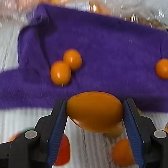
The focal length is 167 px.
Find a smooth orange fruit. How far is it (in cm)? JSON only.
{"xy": [95, 111], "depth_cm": 10.7}
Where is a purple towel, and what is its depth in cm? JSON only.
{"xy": [98, 46], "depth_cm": 33.8}
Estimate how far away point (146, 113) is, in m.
0.264
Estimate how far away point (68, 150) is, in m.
0.192
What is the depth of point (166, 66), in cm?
31.4
